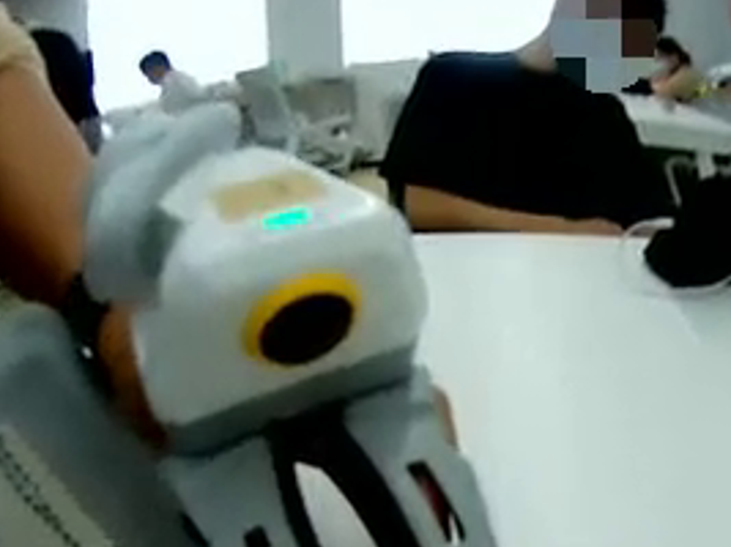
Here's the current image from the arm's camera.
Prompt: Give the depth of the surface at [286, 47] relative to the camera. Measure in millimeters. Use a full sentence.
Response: The z-distance from the camera to the surface at [286, 47] is 4456 millimeters.

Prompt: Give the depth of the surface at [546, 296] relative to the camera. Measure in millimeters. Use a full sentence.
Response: The z-distance from the camera to the surface at [546, 296] is 490 millimeters.

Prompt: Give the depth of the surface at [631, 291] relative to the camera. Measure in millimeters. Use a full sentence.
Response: The z-distance from the camera to the surface at [631, 291] is 489 millimeters.

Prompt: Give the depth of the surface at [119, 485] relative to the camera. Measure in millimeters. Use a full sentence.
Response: The z-distance from the camera to the surface at [119, 485] is 217 millimeters.

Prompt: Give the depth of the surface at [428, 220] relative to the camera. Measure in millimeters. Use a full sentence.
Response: The z-distance from the camera to the surface at [428, 220] is 1026 millimeters.

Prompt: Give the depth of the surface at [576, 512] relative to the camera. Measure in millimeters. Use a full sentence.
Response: The z-distance from the camera to the surface at [576, 512] is 254 millimeters.

